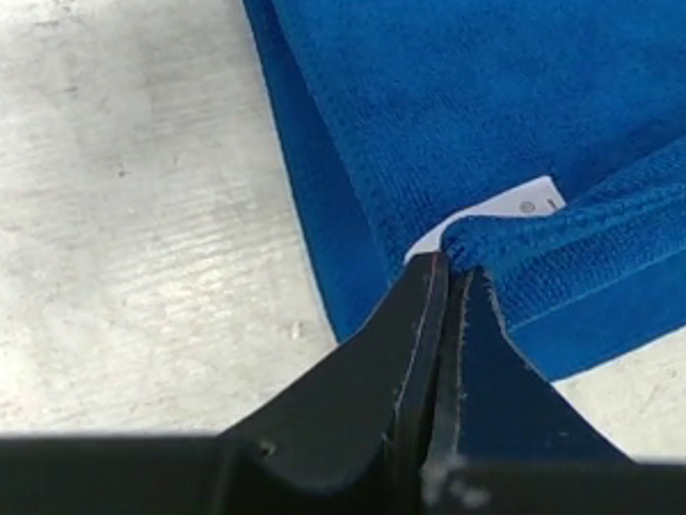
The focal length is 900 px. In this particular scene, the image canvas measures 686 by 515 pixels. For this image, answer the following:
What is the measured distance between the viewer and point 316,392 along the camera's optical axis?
0.092m

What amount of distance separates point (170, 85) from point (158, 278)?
0.056 m

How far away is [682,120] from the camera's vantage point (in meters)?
0.227

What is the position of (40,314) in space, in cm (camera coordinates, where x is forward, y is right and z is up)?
(26.8, -8.3, -1.5)

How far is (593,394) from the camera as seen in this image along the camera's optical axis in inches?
12.86

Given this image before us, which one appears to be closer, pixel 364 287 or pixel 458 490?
pixel 458 490

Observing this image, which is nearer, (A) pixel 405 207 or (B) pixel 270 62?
(A) pixel 405 207

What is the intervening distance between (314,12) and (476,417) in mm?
162

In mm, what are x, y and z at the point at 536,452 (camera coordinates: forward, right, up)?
(75, 16, -16)

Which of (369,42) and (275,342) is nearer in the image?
(369,42)

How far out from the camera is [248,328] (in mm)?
285

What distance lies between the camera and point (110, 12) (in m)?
0.249

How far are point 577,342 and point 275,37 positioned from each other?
0.137 meters

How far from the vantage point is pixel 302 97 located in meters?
0.258

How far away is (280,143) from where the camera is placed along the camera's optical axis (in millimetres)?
270

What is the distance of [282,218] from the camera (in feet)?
0.911

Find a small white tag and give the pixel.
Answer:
(515, 202)

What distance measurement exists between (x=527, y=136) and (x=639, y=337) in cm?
11.8
